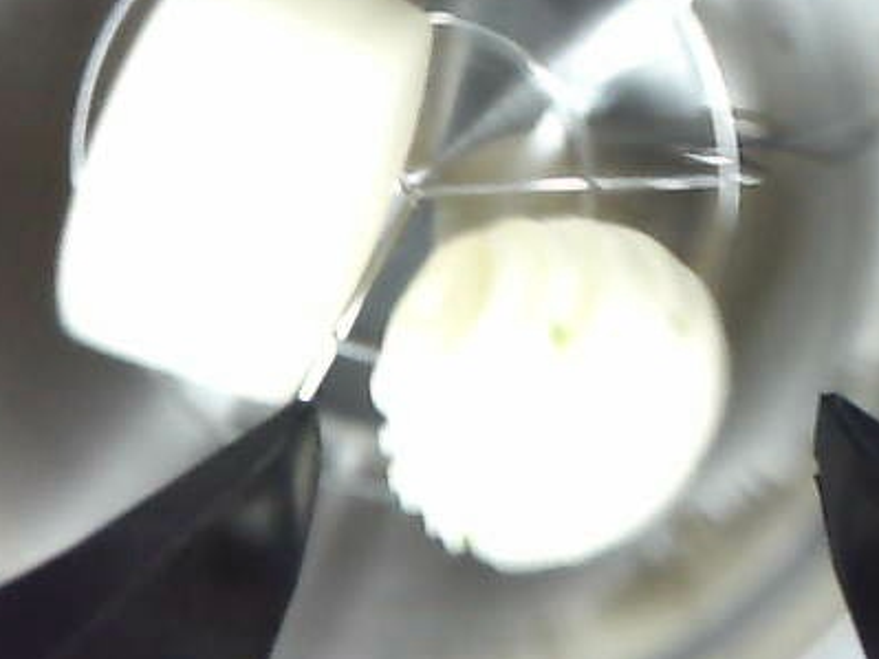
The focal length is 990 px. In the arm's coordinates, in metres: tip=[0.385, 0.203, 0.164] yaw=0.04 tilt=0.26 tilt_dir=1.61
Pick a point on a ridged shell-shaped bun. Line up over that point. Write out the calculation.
Ridged shell-shaped bun: at (554, 391)
Spot straight below the gripper: (572, 397)
Error right in the picture ≈ -0.002 m
Error up in the picture ≈ 0.000 m
Picture right, in the arm's axes = (cos(yaw), sin(yaw)) = (cos(0.04), sin(0.04)) = (0.999, 0.040)
Picture up, in the arm's axes = (-sin(yaw), cos(yaw)) = (-0.040, 0.999)
Move = error right × picture right + error up × picture up = -0.002 × (0.999, 0.040) + 0.000 × (-0.040, 0.999) = (-0.002, 0.000) m
Goal = tip + move = (0.385, 0.203) + (-0.002, 0.000) = (0.383, 0.203) m
Distance to move = √((-0.002)² + 0.000²) = 0.002 m
Lined up before the move (within 0.02 m)? 0.002 < 0.02, so yes
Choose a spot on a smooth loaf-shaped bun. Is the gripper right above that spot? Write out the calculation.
Smooth loaf-shaped bun: at (241, 197)
Spot straight below the gripper: (572, 397)
Error right in the picture ≈ -0.044 m
Error up in the picture ≈ 0.027 m
Picture right, in the arm's axes = (cos(yaw), sin(yaw)) = (cos(0.04), sin(0.04)) = (0.999, 0.040)
Picture up, in the arm's axes = (-sin(yaw), cos(yaw)) = (-0.040, 0.999)
Move = error right × picture right + error up × picture up = -0.044 × (0.999, 0.040) + 0.027 × (-0.040, 0.999) = (-0.045, 0.025) m
Goal = tip + move = (0.385, 0.203) + (-0.045, 0.025) = (0.340, 0.228) m
Distance to move = √((-0.045)² + 0.025²) = 0.051 m
Lined up (within 0.02 m)? 0.051 ≥ 0.02, so no
